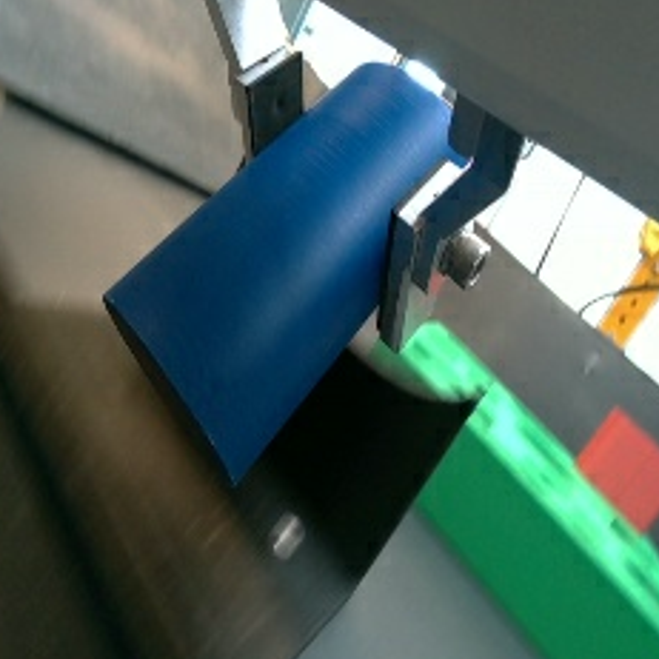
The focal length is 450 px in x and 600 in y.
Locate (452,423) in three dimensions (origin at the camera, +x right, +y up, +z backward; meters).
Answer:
(0.040, -0.023, -0.145)

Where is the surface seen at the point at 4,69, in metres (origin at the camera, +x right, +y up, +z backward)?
(-0.193, 0.116, -0.256)

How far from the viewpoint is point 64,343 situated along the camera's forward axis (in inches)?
5.67

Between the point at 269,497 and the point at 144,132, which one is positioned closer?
the point at 269,497

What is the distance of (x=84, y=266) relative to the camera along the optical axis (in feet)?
0.645

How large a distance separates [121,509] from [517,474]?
19.6 centimetres

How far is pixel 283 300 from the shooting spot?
0.103m

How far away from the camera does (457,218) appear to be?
10.1 centimetres

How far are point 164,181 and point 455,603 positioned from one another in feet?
1.020

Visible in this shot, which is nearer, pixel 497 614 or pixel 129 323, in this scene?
pixel 129 323

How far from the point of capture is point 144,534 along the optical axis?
4.54 inches

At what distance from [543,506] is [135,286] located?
8.45 inches

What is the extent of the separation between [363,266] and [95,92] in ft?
0.939

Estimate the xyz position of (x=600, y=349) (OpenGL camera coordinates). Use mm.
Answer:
(308, -17, -513)

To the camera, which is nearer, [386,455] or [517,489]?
[386,455]

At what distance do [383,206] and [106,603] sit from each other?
9.9 cm

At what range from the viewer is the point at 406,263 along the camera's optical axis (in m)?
0.113

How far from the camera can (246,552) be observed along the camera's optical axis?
135 mm

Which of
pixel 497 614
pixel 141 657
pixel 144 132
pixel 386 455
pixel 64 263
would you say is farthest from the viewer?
pixel 144 132

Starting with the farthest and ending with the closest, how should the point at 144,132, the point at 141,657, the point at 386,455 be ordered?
the point at 144,132
the point at 386,455
the point at 141,657

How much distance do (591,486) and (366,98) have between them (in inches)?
14.36

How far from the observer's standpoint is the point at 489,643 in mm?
208

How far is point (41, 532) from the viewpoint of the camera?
0.334 feet
